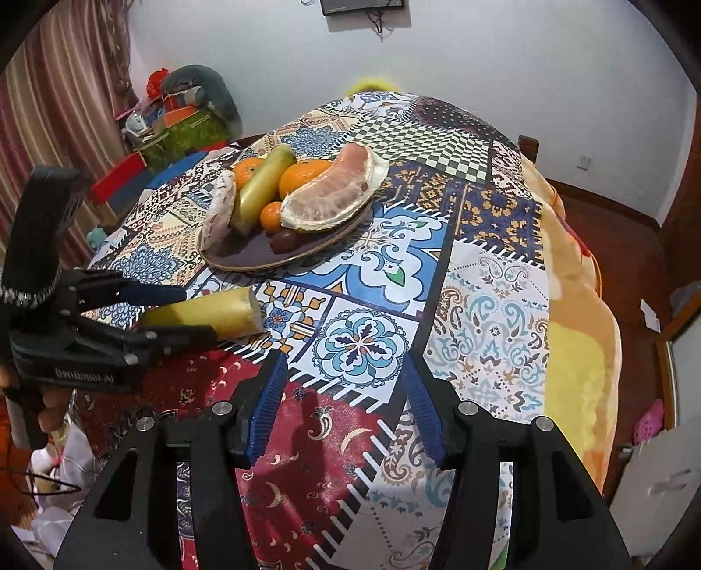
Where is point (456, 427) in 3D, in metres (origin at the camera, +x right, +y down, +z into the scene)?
(0.034, 0.041, 0.069)

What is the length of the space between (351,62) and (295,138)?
1.031m

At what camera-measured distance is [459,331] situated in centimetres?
18.4

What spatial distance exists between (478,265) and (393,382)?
13.1cm

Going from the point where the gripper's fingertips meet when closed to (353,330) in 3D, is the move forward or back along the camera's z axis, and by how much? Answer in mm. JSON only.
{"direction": "forward", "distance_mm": 54}

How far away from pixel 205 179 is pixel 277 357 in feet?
1.369

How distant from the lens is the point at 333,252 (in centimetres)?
23.5

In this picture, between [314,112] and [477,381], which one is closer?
[477,381]

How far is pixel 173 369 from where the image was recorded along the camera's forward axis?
0.561 feet

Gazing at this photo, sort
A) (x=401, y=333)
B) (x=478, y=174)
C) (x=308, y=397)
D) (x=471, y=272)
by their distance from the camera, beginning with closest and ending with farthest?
(x=308, y=397) → (x=401, y=333) → (x=471, y=272) → (x=478, y=174)

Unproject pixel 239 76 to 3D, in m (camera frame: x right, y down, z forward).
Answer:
(-0.631, -1.309, 1.183)

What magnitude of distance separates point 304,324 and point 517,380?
15.9 centimetres

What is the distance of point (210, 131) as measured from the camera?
1356 millimetres

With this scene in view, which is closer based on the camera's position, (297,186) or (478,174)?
(297,186)

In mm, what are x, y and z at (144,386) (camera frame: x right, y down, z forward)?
(-155, 75, 161)

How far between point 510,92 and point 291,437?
1.565 m

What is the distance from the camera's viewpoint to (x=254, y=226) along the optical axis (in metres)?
0.268

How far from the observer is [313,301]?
203 mm

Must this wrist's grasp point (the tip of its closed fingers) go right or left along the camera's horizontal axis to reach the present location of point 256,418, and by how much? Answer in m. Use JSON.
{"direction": "left", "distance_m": 0.028}

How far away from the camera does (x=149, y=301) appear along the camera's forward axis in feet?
0.585

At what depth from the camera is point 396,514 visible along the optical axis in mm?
102

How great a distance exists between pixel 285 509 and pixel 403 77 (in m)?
1.546

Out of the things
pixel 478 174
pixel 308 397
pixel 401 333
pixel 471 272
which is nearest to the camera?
pixel 308 397

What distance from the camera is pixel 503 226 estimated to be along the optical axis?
0.251 meters

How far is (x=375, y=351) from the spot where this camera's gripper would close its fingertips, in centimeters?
4.6

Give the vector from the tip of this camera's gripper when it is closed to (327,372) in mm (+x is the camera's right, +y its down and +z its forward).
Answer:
(-11, 14, 33)

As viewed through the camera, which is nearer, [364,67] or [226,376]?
[226,376]
